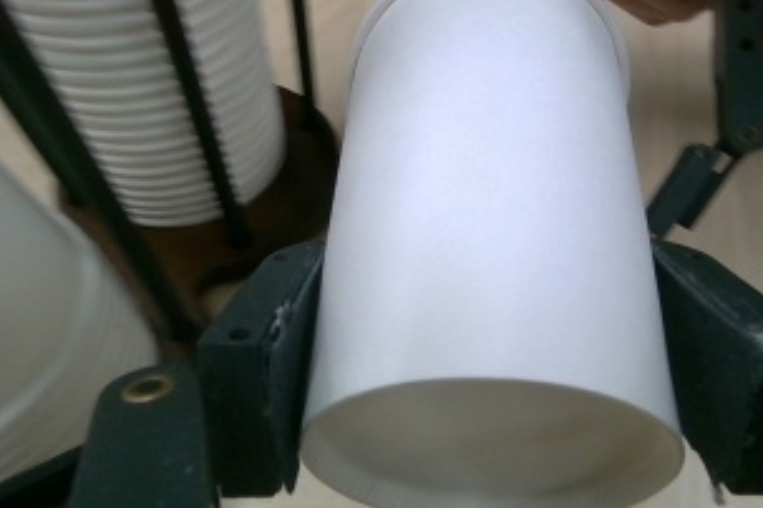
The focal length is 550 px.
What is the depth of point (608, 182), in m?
0.079
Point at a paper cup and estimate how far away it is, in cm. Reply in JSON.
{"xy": [492, 408], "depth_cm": 6.5}
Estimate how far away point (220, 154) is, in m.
0.159
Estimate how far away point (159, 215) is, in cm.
18.9
